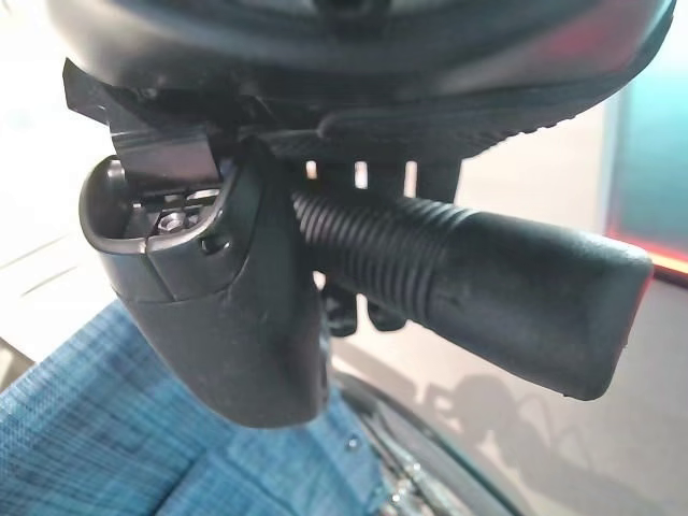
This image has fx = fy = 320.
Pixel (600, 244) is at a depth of 6.6 centimetres.
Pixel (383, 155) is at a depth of 7.6 centimetres.
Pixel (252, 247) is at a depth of 6.6 centimetres.
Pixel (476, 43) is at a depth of 4.6 centimetres.
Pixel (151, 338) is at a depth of 7.2 centimetres.
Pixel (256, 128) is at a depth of 6.5 centimetres.
